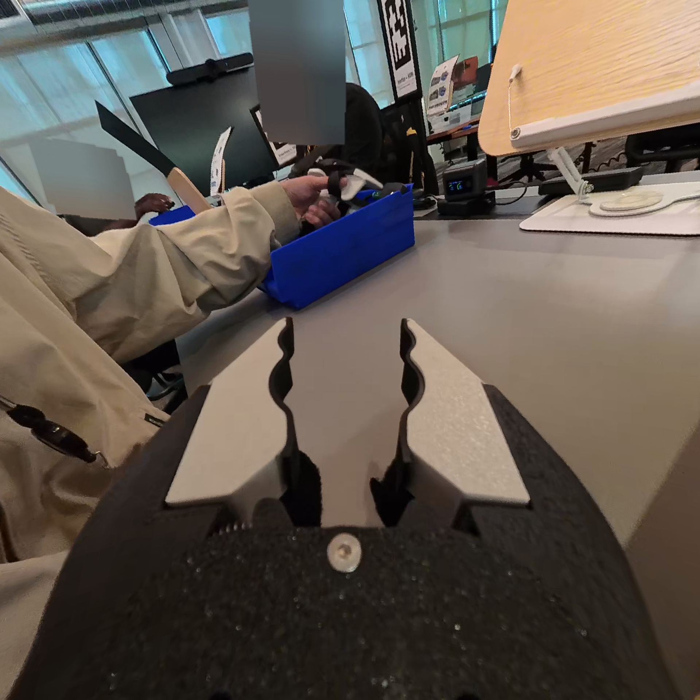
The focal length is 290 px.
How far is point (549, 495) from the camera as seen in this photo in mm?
62

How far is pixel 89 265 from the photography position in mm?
354

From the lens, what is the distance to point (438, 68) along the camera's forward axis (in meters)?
2.976

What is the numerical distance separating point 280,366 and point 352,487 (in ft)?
0.458

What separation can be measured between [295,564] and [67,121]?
18.976ft

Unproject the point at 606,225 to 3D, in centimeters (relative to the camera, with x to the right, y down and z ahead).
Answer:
(33.0, -16.0, 37.8)

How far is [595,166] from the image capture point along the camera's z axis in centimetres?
256.1

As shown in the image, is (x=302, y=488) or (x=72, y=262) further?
(x=72, y=262)

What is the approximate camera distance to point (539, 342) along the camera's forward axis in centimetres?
25.8

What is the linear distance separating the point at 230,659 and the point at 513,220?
609mm

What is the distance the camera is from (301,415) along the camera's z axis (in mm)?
280

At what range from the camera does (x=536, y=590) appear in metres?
0.045

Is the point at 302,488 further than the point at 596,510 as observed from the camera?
Yes

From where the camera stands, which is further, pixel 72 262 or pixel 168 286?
pixel 168 286

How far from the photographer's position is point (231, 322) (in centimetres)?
54.2

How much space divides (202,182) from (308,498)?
400.2cm

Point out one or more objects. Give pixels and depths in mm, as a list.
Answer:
- grey table [511, 303]: 317 mm
- white stand [606, 212]: 400 mm
- blue bin [340, 249]: 474 mm

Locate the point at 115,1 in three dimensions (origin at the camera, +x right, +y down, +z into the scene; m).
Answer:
(-2.397, -3.554, 2.996)
